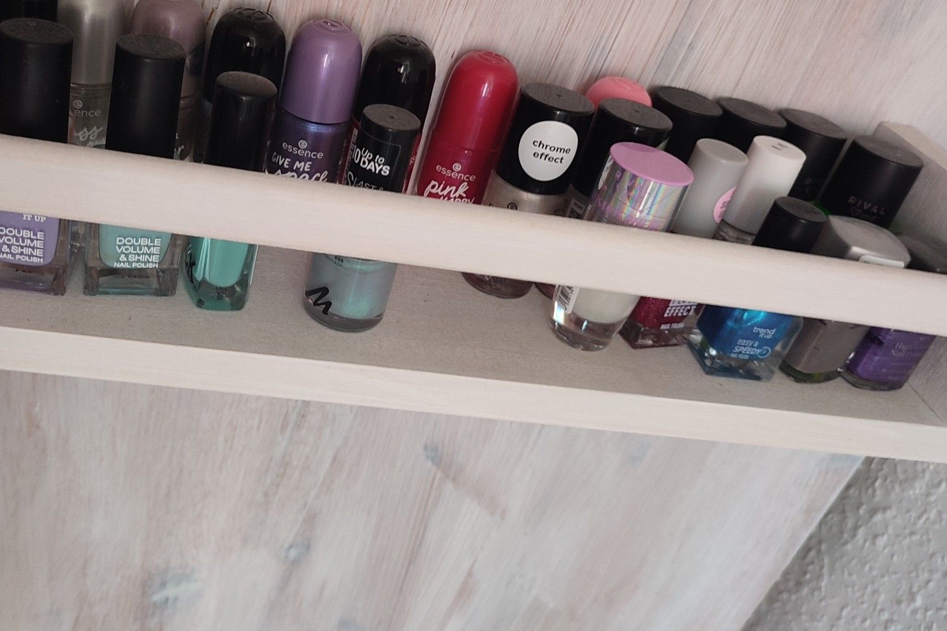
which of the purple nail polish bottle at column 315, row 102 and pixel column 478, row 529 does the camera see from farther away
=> pixel column 478, row 529
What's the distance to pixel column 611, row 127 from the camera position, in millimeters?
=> 392 mm
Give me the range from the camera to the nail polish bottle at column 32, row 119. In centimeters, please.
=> 34.5 cm
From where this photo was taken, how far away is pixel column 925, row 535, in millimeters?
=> 496 mm
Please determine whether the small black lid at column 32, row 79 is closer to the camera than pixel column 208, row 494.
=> yes
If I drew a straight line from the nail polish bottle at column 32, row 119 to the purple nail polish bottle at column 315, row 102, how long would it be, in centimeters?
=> 8.3 cm
